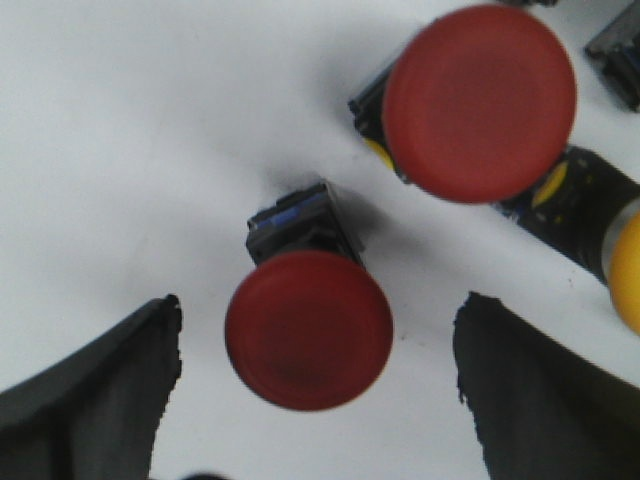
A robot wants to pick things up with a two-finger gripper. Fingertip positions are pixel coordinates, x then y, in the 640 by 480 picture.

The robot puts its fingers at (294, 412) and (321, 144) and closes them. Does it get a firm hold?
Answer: Yes

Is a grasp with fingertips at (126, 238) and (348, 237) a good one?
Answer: No

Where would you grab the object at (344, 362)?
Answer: [[200, 286], [414, 290]]

